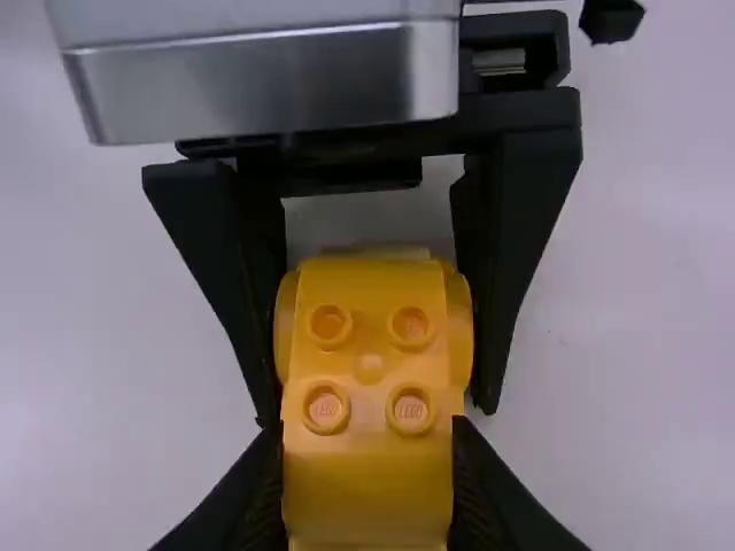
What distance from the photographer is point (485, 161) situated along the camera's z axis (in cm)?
10.5

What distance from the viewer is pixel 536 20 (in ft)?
0.332

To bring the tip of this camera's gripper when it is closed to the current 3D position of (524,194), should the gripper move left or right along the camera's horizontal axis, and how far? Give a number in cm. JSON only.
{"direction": "right", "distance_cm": 3.3}

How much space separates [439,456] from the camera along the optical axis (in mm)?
84

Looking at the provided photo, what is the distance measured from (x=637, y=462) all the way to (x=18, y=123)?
28.2 cm

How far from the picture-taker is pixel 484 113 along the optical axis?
94 mm

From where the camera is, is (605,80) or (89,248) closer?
(89,248)

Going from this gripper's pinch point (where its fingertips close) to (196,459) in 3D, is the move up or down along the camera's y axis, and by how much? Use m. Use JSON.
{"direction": "down", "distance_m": 0.020}

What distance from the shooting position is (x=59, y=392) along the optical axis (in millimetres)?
148

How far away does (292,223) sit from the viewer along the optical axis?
0.574 ft

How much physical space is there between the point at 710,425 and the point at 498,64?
124 mm

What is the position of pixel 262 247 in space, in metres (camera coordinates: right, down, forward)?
(-0.028, -0.009, 0.117)

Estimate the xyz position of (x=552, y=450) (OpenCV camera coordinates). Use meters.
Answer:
(0.055, 0.051, 0.135)

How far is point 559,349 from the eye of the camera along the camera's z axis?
0.148 meters

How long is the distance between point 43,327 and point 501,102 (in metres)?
0.167

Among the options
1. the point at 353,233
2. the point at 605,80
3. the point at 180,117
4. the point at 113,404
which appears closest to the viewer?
the point at 180,117

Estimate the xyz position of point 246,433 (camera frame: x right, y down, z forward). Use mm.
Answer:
(-38, 48, 140)

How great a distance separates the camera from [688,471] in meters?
0.131

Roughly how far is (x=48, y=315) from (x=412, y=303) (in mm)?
141

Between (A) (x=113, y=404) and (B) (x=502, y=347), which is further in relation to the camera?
(A) (x=113, y=404)

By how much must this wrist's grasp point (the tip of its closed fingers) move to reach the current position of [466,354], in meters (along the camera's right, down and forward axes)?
(0.022, -0.018, 0.008)

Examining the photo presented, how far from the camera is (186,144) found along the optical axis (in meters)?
0.098

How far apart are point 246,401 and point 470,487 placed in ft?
0.304

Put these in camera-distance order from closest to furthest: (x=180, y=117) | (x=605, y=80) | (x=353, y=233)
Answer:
(x=180, y=117) → (x=353, y=233) → (x=605, y=80)

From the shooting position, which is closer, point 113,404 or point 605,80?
point 113,404

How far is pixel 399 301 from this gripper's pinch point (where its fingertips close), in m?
0.031

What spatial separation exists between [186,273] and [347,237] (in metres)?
0.061
